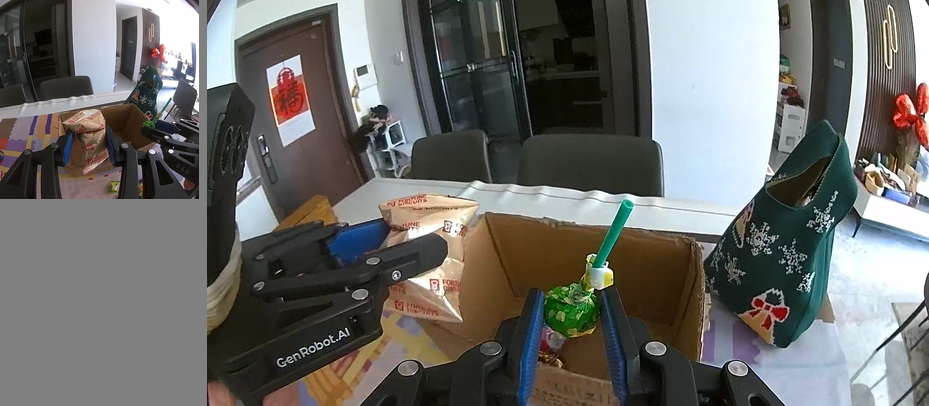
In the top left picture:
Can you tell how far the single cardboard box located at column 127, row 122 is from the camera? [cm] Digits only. 33
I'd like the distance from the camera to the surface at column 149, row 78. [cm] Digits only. 35
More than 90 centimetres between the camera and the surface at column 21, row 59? Yes
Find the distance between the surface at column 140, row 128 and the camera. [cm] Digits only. 27
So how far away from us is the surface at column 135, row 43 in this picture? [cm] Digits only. 237
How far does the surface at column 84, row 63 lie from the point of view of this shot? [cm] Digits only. 121
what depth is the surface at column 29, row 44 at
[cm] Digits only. 219
